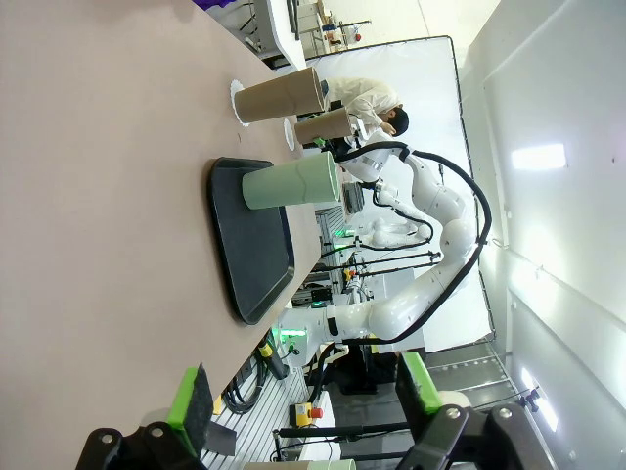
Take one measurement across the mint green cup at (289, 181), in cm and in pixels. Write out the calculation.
Actual span: about 6.6 cm
Endpoints: (288, 163), (292, 203)
Span in the image = sqrt((292 - 288)^2 + (203 - 163)^2) = 40 px
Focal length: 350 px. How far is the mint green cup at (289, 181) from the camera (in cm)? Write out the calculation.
Depth = focal length * actual span / span in the image = 350 * 6.6 / 40 = 57.8 cm
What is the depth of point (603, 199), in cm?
211.1
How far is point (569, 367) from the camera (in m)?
2.620
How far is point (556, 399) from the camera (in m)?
2.789
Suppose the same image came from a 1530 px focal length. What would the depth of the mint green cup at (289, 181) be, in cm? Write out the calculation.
Depth = focal length * actual span / span in the image = 1530 * 6.6 / 40 = 252.4 cm
